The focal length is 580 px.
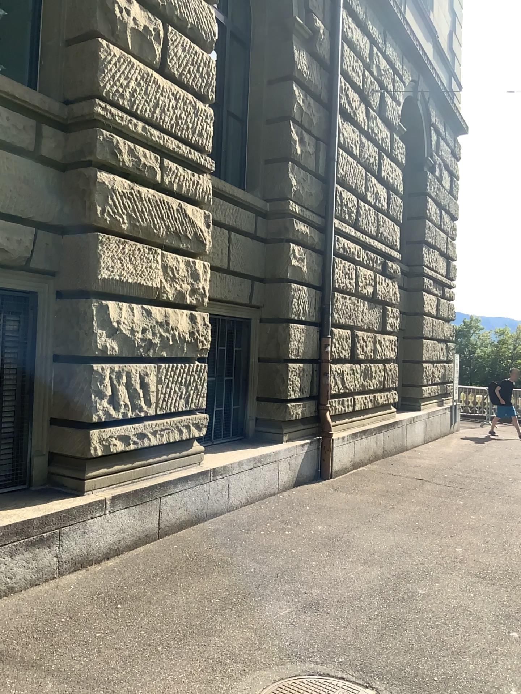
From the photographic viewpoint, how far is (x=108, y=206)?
459 cm

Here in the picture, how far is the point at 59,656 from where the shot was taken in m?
3.03

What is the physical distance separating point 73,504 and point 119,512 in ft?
1.65

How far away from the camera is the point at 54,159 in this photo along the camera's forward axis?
4.59 metres

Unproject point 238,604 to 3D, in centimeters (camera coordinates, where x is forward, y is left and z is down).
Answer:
(377, 13, 173)

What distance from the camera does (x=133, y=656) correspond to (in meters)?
3.08

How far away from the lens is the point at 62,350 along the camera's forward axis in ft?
15.2

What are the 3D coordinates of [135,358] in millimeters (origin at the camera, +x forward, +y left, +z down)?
(4914, 1049, 156)

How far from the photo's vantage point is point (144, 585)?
394 cm

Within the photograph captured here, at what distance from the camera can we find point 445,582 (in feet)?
14.3

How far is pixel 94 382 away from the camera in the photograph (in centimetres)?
455

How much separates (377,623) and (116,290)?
3.07 m

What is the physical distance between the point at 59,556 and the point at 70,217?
8.39 feet

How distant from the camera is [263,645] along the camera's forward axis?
3.30 m

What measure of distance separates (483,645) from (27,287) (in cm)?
391

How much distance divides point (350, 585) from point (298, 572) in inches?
16.0

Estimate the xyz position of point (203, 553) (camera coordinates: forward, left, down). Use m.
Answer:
(4.63, 0.45, 1.71)
